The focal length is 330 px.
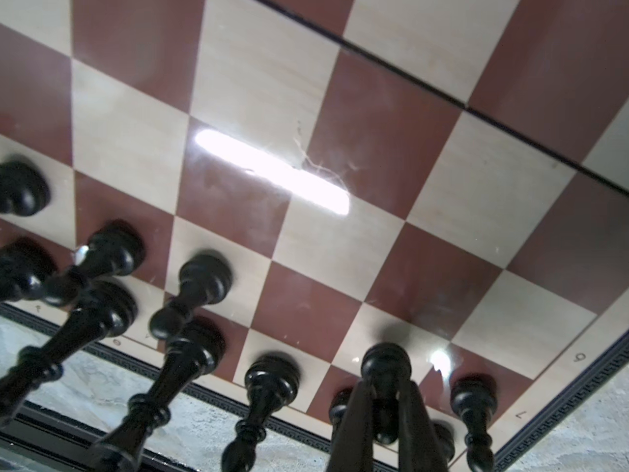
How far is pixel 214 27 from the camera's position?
0.080 m

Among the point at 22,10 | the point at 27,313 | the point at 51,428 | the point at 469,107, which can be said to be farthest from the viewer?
the point at 51,428

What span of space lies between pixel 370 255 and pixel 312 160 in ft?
0.100

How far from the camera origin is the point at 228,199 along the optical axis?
0.102 m

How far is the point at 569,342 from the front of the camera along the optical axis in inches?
3.56

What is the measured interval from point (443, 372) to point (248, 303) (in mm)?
70

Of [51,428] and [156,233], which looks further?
[51,428]

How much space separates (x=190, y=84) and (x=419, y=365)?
0.104 m

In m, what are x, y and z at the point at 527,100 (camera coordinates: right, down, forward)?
(0.047, -0.028, 0.065)

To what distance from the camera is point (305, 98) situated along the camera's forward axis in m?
0.081

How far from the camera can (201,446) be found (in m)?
0.211

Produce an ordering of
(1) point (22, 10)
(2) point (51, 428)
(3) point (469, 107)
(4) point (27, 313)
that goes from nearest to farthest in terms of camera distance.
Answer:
1. (3) point (469, 107)
2. (1) point (22, 10)
3. (4) point (27, 313)
4. (2) point (51, 428)

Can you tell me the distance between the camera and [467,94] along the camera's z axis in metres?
0.068

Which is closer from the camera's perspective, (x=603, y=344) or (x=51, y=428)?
(x=603, y=344)

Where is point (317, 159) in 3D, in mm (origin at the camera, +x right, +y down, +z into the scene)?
(1, -19, 87)

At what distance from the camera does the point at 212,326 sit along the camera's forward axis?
0.131m

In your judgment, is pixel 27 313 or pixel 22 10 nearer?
pixel 22 10

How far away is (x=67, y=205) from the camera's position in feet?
0.398

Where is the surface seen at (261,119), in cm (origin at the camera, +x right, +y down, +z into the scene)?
(-1.3, -2.8, 8.7)

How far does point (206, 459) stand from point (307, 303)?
15.4 centimetres

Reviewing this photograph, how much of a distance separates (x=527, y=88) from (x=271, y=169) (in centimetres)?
6.6

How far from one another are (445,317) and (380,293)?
21mm

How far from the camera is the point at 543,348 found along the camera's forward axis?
9.4 centimetres
